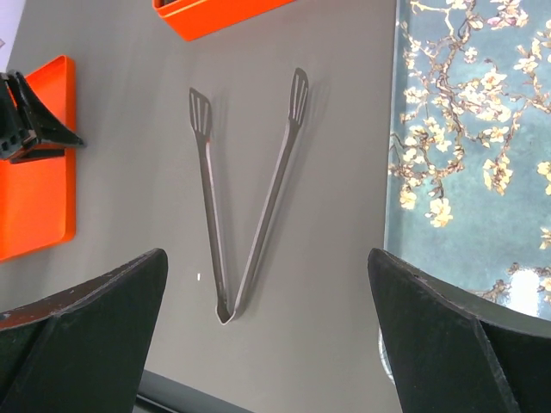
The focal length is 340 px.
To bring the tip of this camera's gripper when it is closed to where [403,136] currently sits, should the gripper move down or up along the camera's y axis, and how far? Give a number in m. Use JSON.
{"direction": "up", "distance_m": 0.089}

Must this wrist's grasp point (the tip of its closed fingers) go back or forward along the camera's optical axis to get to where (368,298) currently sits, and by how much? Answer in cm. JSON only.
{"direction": "forward", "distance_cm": 15.9}

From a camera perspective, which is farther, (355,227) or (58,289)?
(58,289)

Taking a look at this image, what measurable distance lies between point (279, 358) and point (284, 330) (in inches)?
1.06

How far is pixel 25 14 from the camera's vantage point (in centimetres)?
66.7

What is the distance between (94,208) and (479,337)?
0.51m

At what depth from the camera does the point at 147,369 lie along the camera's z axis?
39.3cm

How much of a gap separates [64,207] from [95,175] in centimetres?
6.5

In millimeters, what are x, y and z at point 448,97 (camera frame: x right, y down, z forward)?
(160, -103, 307)

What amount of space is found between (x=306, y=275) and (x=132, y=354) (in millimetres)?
238

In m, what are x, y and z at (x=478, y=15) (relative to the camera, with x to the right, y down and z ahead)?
(0.189, -0.180, 0.311)

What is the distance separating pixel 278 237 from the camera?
1.164 ft

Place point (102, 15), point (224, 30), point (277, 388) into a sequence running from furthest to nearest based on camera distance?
point (102, 15) > point (224, 30) > point (277, 388)

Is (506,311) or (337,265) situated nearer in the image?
(506,311)

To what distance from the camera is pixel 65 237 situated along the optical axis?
1.574 ft

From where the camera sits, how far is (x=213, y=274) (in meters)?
0.38

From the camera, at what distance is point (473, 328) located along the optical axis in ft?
0.24

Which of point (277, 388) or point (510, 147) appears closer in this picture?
point (510, 147)

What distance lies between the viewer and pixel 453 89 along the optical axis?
307 millimetres

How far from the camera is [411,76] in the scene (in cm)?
32.6

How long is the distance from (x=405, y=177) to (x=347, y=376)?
7.43 inches

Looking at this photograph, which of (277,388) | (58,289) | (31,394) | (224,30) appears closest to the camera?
(31,394)

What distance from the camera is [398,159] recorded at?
12.42 inches

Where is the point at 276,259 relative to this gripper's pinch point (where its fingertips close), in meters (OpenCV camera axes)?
(0.005, 0.032, 0.202)

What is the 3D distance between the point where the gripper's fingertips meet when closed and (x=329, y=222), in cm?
19.5

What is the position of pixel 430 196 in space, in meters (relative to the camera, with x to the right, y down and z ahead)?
(0.138, -0.011, 0.298)

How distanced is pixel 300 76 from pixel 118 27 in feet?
1.15
